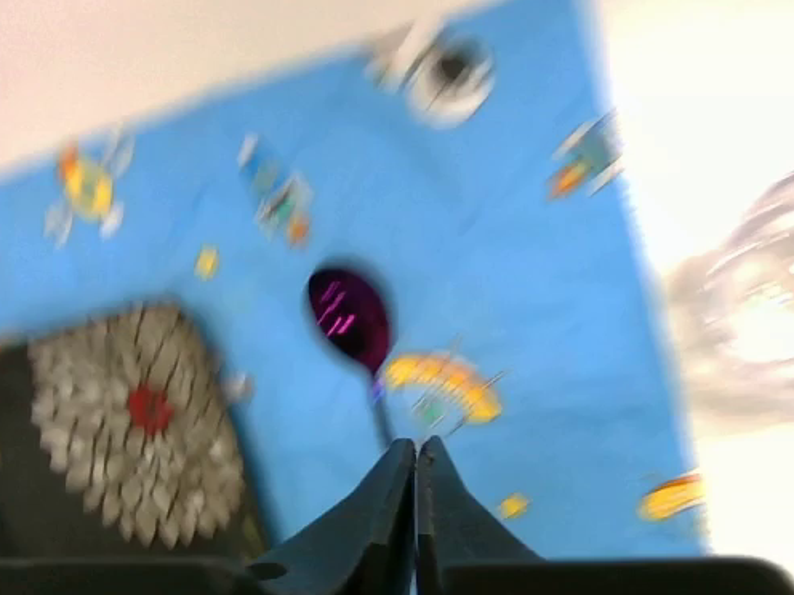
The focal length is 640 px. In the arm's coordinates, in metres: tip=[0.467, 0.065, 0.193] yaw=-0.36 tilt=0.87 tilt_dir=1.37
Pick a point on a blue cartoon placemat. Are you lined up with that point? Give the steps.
Blue cartoon placemat: pixel (445, 157)
Where the gripper would land if lowered vertically: (494, 404)
Error right in the image ≈ -0.020 m
Error up in the image ≈ 0.116 m
Image right, in the arm's axes = (cos(yaw), sin(yaw)) = (cos(-0.36), sin(-0.36)) = (0.936, -0.352)
Image up, in the arm's axes = (-sin(yaw), cos(yaw)) = (0.352, 0.936)
Move = error right × image right + error up × image up = -0.020 × (0.936, -0.352) + 0.116 × (0.352, 0.936) = (0.022, 0.116) m
Goal = tip + move = (0.467, 0.065) + (0.022, 0.116) = (0.489, 0.181) m
Distance to move = √(0.022² + 0.116²) = 0.118 m
Lined up (within 0.02 m)? 0.118 ≥ 0.02, so no
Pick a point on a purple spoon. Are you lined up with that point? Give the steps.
Purple spoon: pixel (349, 309)
Where the gripper would land if lowered vertically: (494, 404)
Error right in the image ≈ -0.069 m
Error up in the image ≈ 0.047 m
Image right, in the arm's axes = (cos(yaw), sin(yaw)) = (cos(-0.36), sin(-0.36)) = (0.936, -0.352)
Image up, in the arm's axes = (-sin(yaw), cos(yaw)) = (0.352, 0.936)
Move = error right × image right + error up × image up = -0.069 × (0.936, -0.352) + 0.047 × (0.352, 0.936) = (-0.048, 0.068) m
Goal = tip + move = (0.467, 0.065) + (-0.048, 0.068) = (0.419, 0.133) m
Distance to move = √((-0.048)² + 0.068²) = 0.083 m
Lined up (within 0.02 m)? 0.083 ≥ 0.02, so no
